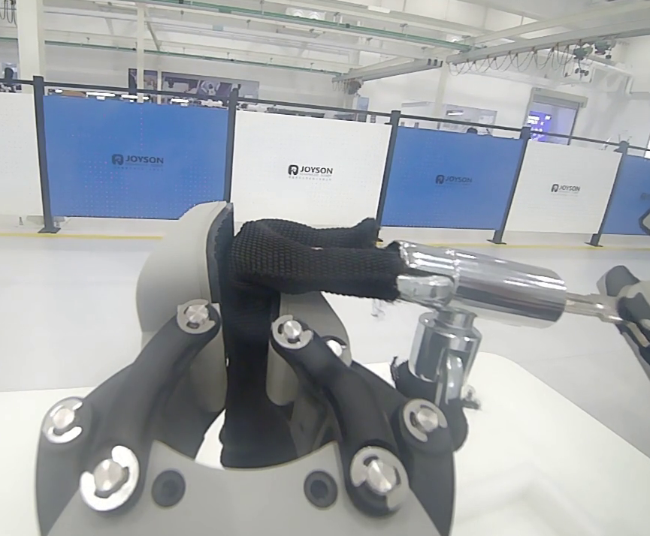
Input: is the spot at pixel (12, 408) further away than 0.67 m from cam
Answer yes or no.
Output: No.
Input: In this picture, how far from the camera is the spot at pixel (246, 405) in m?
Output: 0.11 m.
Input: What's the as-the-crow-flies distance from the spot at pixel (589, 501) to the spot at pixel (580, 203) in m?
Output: 4.45 m.
